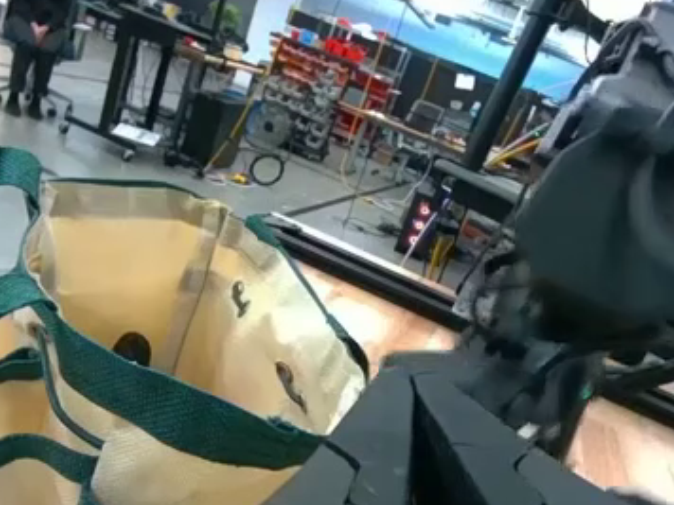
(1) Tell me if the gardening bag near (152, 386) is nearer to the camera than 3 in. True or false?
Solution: false
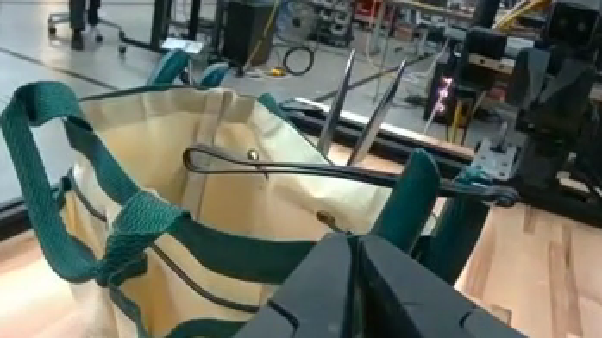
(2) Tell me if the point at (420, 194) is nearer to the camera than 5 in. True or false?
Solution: false
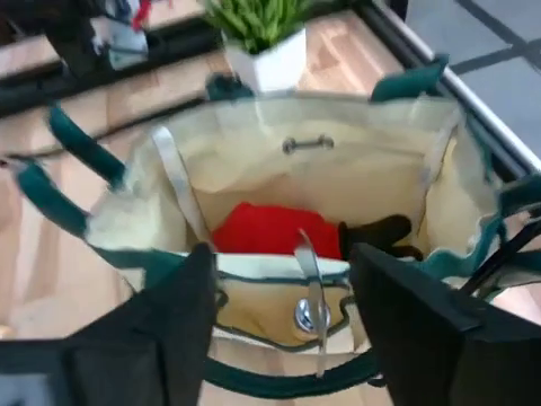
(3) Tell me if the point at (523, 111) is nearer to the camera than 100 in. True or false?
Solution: true
